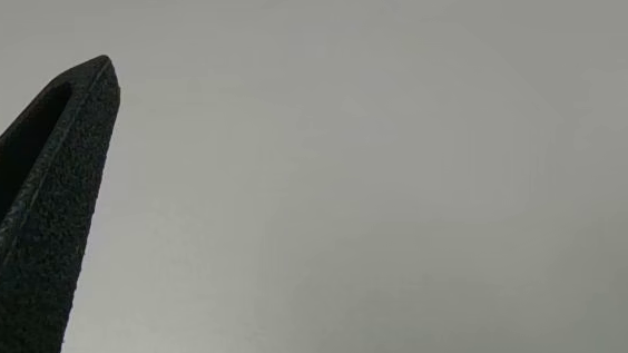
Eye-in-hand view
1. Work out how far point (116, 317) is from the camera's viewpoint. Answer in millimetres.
roughly 245 millimetres
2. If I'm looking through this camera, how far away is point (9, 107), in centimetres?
roughly 31.8 centimetres
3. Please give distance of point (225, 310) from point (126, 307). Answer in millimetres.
roughly 33 millimetres
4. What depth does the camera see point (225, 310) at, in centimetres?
roughly 24.3 centimetres
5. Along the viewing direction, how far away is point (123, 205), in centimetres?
roughly 27.7 centimetres
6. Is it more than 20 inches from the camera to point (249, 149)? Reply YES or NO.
NO
